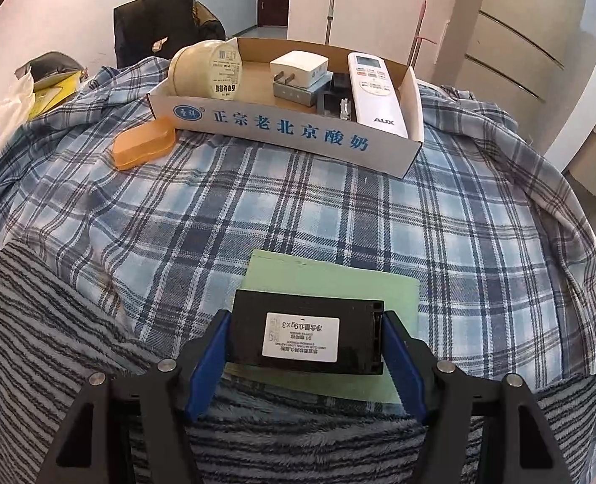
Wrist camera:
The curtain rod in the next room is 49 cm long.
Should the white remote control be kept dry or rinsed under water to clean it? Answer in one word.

Dry

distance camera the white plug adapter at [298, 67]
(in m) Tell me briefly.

Estimated at 0.206 meters.

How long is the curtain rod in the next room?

49 cm

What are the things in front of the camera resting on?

They are resting on a surface covered with fabric.

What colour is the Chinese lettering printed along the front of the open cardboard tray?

The lettering is blue on a white background.

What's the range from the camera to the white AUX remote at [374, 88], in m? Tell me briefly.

Maybe 0.192 meters.

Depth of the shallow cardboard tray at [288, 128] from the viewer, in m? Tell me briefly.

0.181 meters from the camera.

